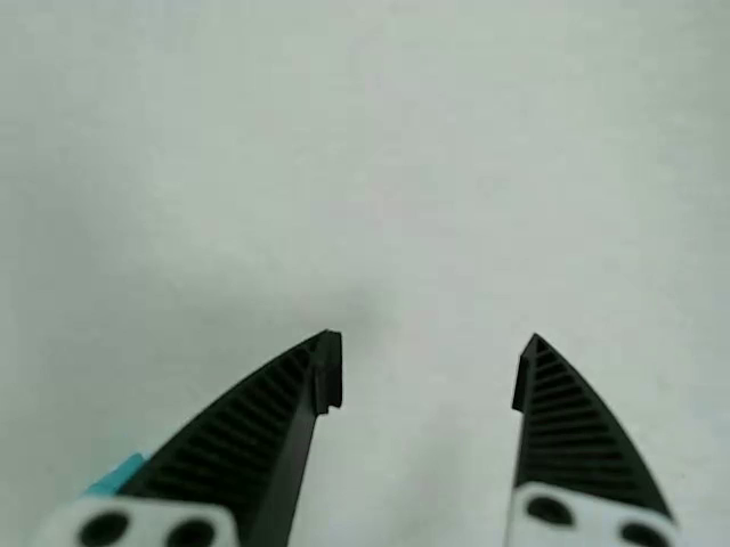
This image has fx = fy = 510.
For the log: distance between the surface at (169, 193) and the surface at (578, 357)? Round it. About 16 centimetres.
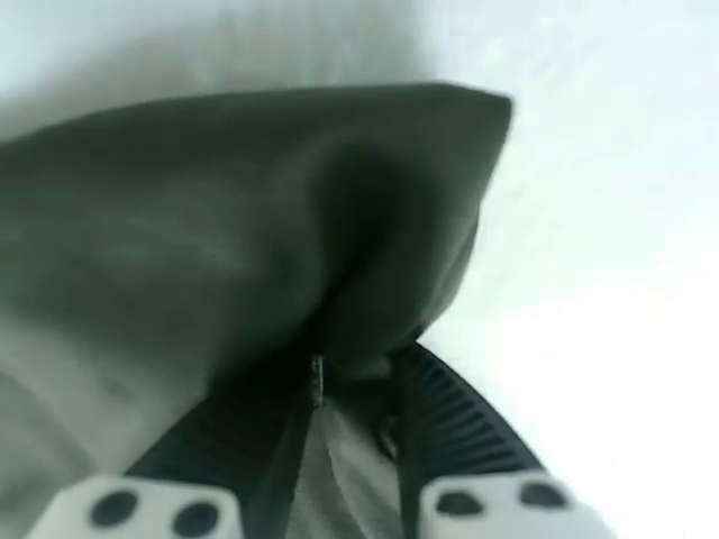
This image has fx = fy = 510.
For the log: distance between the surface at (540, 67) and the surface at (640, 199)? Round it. About 4 centimetres.
